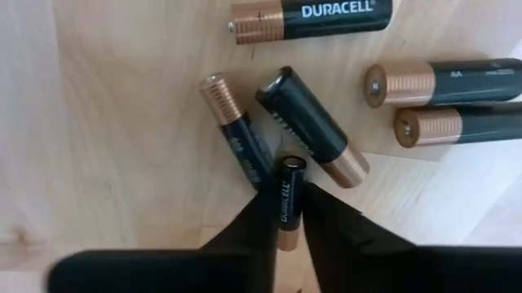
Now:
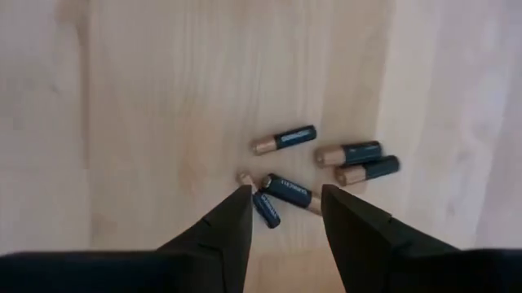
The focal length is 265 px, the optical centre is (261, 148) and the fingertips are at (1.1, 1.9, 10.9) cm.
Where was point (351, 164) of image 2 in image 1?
[438, 107]
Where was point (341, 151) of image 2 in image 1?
[427, 75]
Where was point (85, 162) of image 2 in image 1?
out of view
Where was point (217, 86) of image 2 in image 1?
out of view
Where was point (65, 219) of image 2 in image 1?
out of view
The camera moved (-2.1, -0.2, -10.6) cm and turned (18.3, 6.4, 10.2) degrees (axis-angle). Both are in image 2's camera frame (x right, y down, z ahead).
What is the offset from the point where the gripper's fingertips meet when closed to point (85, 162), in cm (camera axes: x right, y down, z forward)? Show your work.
Same point in image 1: out of view, so can't triangulate
Depth ~ 13.9 cm
Right of the camera ~ -9.4 cm
Down from the camera ~ 0.7 cm
Offset = (right, down, depth) - fingertips = (-9.4, 0.7, 13.9) - (1.1, 1.9, 10.9) = (-10.5, -1.2, 3.0) cm
Between the fingers? no
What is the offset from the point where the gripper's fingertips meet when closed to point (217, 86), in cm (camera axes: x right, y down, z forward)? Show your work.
Same point in image 1: out of view, so can't triangulate
Depth ~ 15.3 cm
Right of the camera = (x - centre x) * depth / focal length = (217 - 261) * 15.3 / 265 = -2.5 cm
Down from the camera = (y - centre y) * depth / focal length = (86 - 148) * 15.3 / 265 = -3.6 cm
Offset = (right, down, depth) - fingertips = (-2.5, -3.6, 15.3) - (1.1, 1.9, 10.9) = (-3.6, -5.5, 4.4) cm
Between the fingers? no
